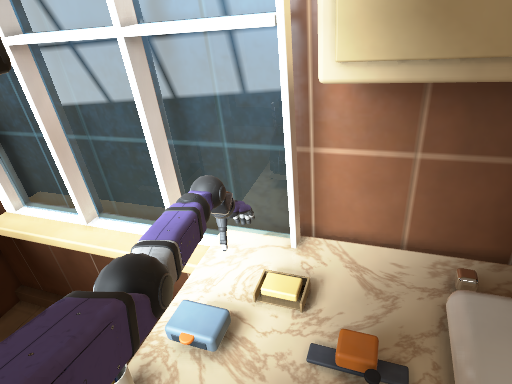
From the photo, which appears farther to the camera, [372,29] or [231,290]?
[231,290]

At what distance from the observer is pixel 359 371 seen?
2.397 feet

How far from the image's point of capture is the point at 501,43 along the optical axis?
60.4 cm

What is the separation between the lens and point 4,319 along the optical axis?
7.202 ft

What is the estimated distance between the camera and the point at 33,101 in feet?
3.947

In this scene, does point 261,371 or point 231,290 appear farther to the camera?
point 231,290

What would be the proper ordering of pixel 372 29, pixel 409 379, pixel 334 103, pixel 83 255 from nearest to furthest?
pixel 372 29
pixel 409 379
pixel 334 103
pixel 83 255

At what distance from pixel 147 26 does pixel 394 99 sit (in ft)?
2.227

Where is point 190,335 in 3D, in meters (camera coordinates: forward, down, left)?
(0.813, 0.338, 0.154)

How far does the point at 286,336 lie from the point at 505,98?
78.6cm

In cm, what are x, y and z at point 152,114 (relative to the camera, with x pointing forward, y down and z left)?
(109.7, -24.6, 32.9)

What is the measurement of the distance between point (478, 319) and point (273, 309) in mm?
478

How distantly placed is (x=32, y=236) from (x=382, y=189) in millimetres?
1426

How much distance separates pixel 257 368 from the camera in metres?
0.802

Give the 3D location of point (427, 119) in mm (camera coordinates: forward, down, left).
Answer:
(912, -191, -453)

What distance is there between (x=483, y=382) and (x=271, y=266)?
592 millimetres

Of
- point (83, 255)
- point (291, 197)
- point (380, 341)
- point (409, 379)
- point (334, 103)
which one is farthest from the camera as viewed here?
point (83, 255)

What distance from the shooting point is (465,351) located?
0.704 m

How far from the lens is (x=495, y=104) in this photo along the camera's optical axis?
0.841m

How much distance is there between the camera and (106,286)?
0.420m

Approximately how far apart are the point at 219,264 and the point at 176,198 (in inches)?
12.36

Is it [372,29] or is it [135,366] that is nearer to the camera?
[372,29]

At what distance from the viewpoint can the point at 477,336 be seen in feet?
2.359
